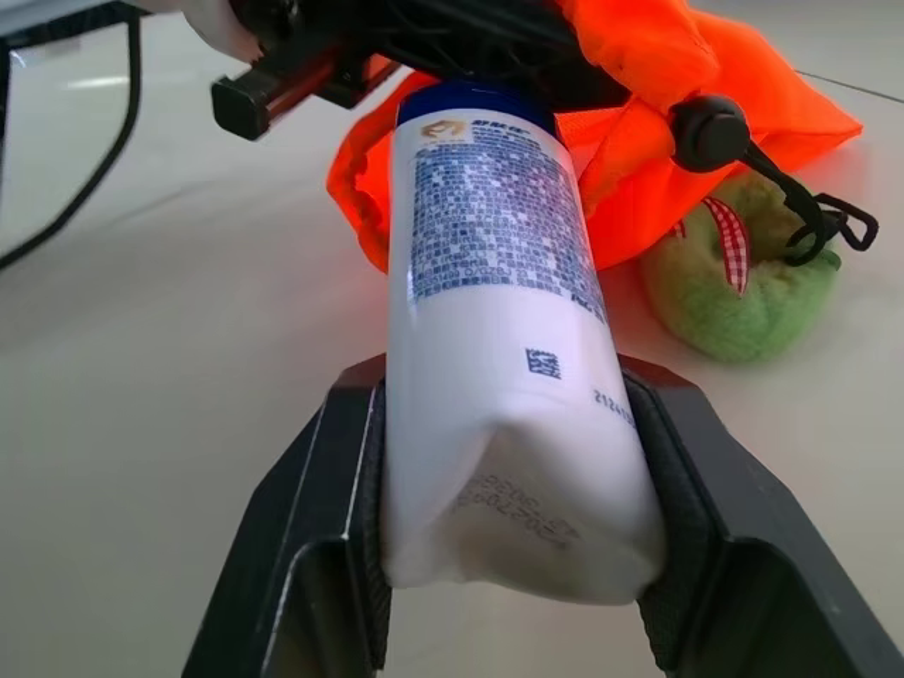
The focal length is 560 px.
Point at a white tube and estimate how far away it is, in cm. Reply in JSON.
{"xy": [493, 352], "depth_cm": 6.7}
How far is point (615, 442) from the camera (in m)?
0.06
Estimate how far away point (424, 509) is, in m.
0.06
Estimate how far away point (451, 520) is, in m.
0.07
